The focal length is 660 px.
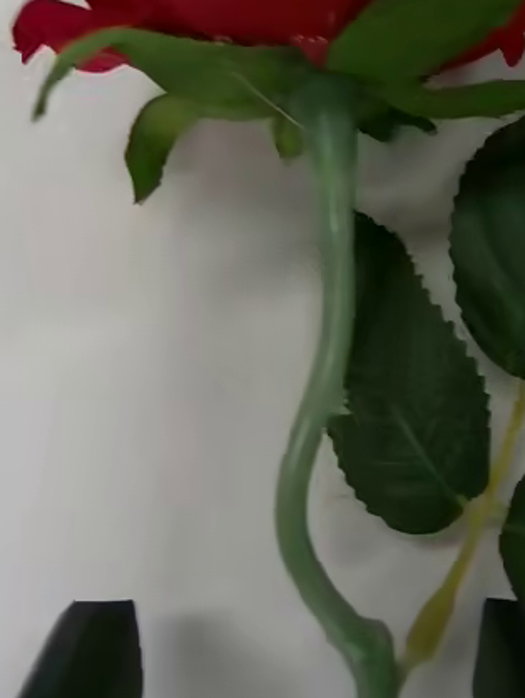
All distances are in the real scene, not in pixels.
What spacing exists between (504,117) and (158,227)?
6.9 cm

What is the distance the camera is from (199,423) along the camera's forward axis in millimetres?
126

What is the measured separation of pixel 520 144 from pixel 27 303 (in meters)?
0.097

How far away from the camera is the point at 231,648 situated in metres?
0.122

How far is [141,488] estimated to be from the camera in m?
0.127

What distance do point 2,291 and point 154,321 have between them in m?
0.032

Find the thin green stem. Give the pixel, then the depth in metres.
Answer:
[305, 433], 0.114 metres

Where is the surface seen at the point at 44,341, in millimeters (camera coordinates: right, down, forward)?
(-43, -2, 132)

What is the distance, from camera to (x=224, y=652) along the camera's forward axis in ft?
0.402

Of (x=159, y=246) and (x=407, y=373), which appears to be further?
(x=159, y=246)

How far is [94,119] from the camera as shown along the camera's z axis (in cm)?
13.3

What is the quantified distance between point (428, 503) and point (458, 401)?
1.7 centimetres

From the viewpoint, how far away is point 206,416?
12.5cm

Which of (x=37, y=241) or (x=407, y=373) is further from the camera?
(x=37, y=241)

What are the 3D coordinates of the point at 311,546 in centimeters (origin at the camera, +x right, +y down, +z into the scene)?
(0.9, 3.4, 11.6)

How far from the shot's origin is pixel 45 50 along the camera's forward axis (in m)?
0.136

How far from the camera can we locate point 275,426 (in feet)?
0.403
